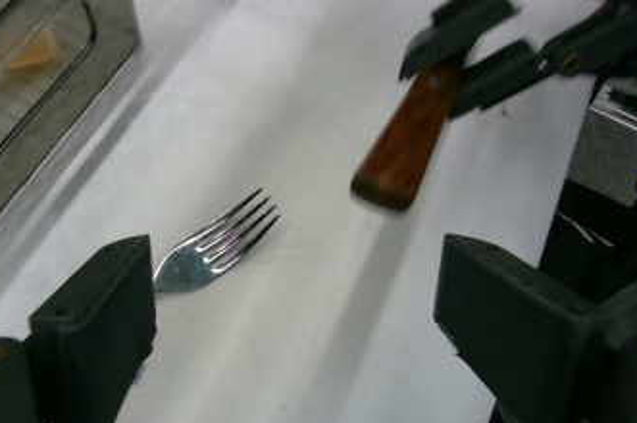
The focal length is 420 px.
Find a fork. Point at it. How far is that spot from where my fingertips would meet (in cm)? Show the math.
Where the fingertips would meet: at (301, 255), depth: about 11.2 cm
Fork: at (216, 243), depth: about 20.4 cm
Forward = object depth - fingertip depth = 20.4 - 11.2 = 9.2 cm
Right of the fingertips: about -3.3 cm
Down from the fingertips: about 0.0 cm
Distance = sqrt(forward^2 + right^2 + down^2) = sqrt(9.2^2 + (-3.3)^2 + 0.0^2) = 9.8 cm
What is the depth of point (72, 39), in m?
0.181
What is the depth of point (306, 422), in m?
0.184
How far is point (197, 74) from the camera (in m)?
0.233
